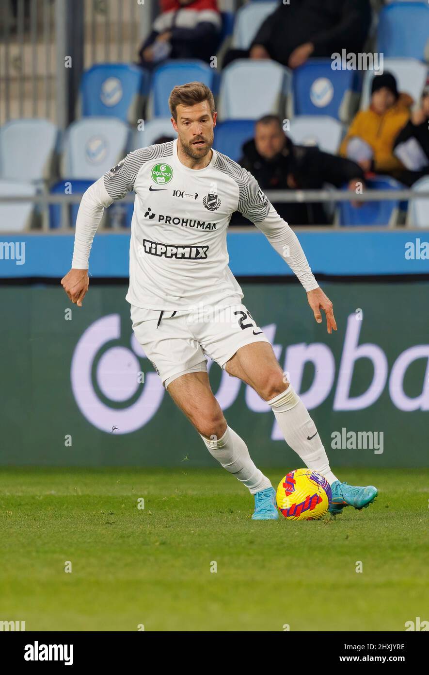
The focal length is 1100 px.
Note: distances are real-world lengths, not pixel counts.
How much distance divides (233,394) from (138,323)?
119 inches

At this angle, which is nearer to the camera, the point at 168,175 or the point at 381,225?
the point at 168,175

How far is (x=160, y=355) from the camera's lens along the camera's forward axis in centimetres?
612

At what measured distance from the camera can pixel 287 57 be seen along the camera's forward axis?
1262cm

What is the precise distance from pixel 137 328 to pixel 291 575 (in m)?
2.29

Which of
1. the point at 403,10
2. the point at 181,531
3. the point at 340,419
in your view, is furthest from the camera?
the point at 403,10

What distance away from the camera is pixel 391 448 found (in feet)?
29.5

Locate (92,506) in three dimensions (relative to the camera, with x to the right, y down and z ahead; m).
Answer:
(-0.80, 1.10, 7.15)

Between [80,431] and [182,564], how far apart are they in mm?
4753

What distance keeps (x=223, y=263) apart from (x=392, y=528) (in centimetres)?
174

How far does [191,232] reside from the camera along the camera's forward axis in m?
6.04

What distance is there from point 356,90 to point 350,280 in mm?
3933

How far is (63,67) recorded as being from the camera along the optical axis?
13453 mm

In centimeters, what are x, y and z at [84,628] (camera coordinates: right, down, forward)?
(-42, 94, 354)

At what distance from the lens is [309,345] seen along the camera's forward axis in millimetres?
9148

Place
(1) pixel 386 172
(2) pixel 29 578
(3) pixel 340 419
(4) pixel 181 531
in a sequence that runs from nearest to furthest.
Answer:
(2) pixel 29 578
(4) pixel 181 531
(3) pixel 340 419
(1) pixel 386 172

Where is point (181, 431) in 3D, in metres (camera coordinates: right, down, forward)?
(-0.28, 0.79, 9.19)

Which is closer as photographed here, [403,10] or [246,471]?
[246,471]

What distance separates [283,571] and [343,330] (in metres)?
4.87

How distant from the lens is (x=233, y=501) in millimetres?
7422

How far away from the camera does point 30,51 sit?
14.4 meters

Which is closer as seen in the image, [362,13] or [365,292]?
[365,292]

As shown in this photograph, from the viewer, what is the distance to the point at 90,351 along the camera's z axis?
928 cm
